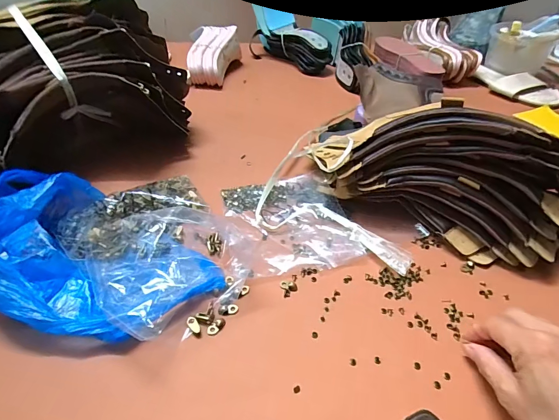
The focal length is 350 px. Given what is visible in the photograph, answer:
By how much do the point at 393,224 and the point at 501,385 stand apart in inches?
8.18

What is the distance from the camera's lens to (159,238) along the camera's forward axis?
398mm

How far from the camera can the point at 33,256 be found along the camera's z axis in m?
0.330

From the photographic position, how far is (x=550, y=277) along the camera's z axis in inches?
14.61

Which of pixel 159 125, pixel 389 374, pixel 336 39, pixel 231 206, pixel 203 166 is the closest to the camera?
pixel 389 374

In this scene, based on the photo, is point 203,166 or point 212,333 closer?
point 212,333

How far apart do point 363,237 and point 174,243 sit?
0.703 feet

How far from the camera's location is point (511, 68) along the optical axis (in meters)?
0.770

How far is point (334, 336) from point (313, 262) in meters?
0.087

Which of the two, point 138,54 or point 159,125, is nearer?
point 138,54

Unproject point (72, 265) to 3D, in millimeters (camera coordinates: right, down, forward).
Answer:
(-207, 55, 348)

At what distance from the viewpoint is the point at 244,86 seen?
73.1cm

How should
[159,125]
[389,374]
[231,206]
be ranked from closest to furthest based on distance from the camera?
[389,374] < [231,206] < [159,125]

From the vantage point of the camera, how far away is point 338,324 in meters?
0.325

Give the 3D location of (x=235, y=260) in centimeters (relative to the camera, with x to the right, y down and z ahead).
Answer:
(-4.8, 5.4, 37.8)

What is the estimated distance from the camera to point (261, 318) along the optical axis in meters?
0.330

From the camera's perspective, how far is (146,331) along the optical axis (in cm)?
30.4

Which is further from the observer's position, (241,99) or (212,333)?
(241,99)

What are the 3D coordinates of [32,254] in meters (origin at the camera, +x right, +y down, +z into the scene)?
(-0.234, 0.042, 0.330)

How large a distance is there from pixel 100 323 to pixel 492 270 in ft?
1.288

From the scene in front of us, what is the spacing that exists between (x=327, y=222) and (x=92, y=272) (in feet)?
0.852

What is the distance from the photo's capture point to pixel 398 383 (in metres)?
0.289

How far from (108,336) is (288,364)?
15.7 centimetres
